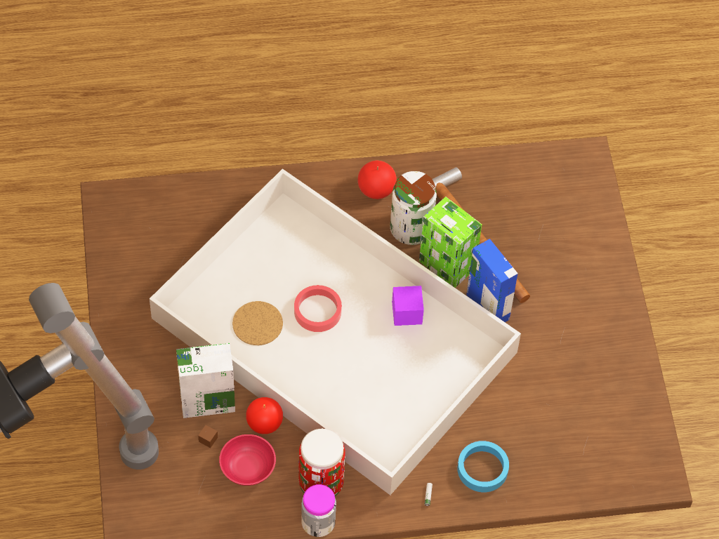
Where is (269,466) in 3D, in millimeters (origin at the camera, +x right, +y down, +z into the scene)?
(-169, 370, 3777)

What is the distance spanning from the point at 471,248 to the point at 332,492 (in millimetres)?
594

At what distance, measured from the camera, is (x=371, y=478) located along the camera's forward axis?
12.386 ft

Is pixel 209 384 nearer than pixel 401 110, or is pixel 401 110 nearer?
pixel 209 384

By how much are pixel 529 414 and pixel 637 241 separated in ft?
3.901

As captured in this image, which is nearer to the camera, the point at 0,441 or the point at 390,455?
the point at 390,455

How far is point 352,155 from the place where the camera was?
506.0 cm

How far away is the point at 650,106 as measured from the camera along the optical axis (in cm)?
516.8

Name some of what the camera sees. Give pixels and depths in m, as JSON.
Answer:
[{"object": "cube", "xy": [208, 436], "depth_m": 3.793}]

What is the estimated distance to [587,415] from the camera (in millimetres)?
3870

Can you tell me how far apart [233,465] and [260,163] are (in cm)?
140.3

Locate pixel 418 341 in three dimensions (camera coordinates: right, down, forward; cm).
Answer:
(11.6, 14.1, 394.2)

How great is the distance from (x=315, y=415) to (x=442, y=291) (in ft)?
1.170

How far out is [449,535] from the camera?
4.515m

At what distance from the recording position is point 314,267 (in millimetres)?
4025

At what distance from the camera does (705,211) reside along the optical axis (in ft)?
16.405

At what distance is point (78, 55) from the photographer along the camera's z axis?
17.064ft

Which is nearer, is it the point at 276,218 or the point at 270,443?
the point at 270,443
